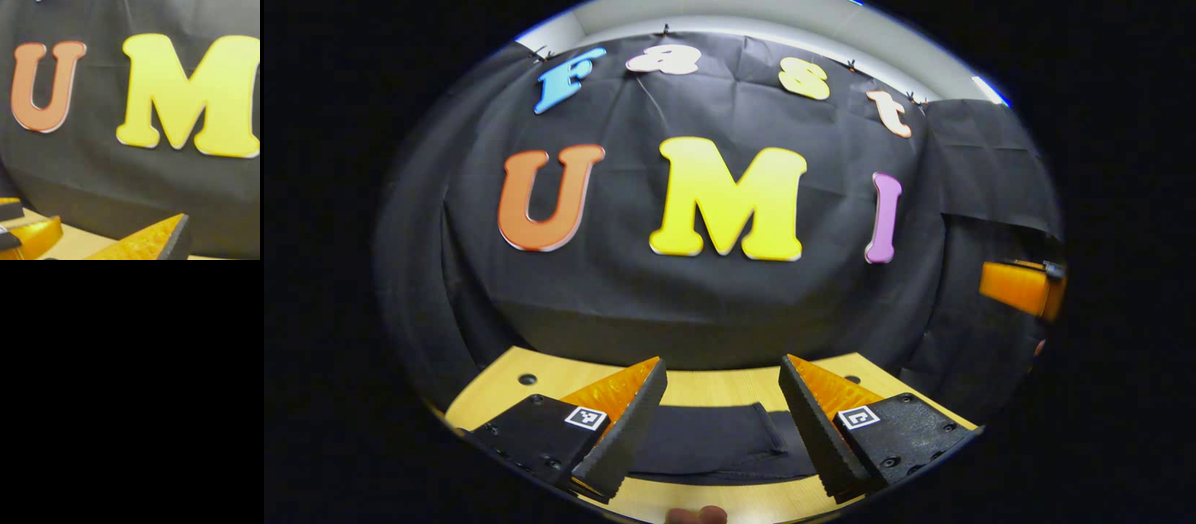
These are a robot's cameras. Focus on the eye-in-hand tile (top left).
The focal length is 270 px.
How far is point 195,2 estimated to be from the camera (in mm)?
600

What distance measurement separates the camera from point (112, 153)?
71.7cm

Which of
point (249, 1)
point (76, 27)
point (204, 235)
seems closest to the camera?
point (249, 1)

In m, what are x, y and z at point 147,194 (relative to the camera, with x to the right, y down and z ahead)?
(0.037, 0.192, 0.690)

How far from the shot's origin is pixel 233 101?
22.22 inches

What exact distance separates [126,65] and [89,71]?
4.71 inches

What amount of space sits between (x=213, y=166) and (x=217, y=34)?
1.209 ft

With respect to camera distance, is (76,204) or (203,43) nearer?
(203,43)

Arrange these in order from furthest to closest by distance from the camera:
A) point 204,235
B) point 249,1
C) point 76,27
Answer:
1. point 76,27
2. point 204,235
3. point 249,1

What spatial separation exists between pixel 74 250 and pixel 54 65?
2.045 ft

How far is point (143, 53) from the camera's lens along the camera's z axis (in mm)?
661

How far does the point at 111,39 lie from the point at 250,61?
0.388 m

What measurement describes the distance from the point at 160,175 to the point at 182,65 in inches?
12.53

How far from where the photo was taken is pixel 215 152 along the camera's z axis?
0.594m

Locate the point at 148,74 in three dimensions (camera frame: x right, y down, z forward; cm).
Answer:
(4.2, -15.6, 65.6)

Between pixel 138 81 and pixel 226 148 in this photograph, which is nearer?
pixel 226 148

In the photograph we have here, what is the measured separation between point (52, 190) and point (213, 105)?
59.6 centimetres

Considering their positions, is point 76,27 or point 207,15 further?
point 76,27

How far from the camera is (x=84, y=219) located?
0.806 m

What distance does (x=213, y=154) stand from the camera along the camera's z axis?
598mm

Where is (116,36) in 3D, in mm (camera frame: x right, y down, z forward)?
(-57, -284, 693)

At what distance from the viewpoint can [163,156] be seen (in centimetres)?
65.5

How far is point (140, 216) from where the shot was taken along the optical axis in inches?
28.23
